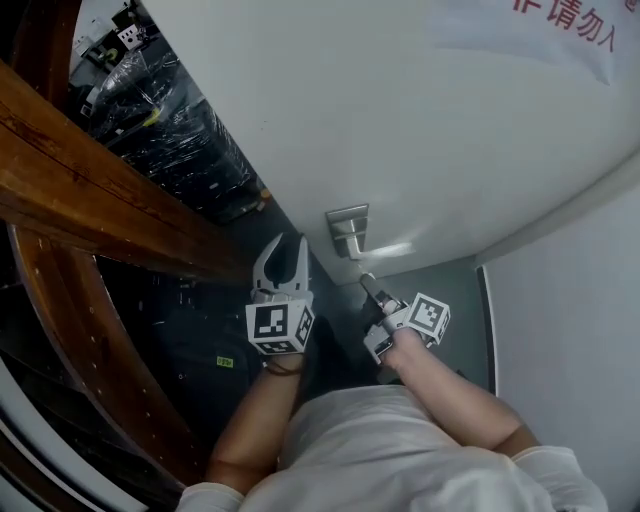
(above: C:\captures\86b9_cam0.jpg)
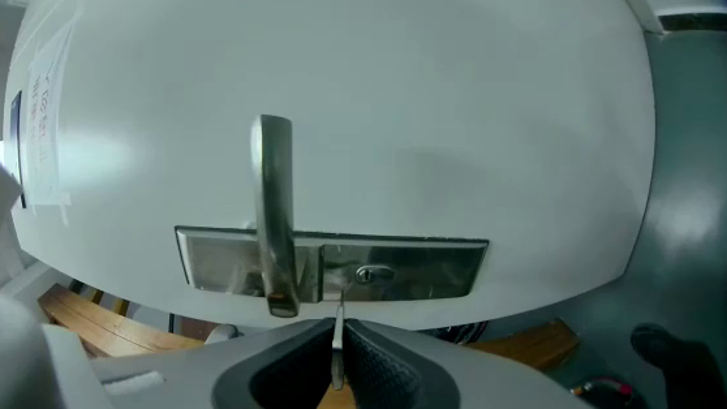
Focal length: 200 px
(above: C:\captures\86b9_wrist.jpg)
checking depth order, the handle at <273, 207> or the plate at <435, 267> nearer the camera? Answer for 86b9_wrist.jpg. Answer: the handle
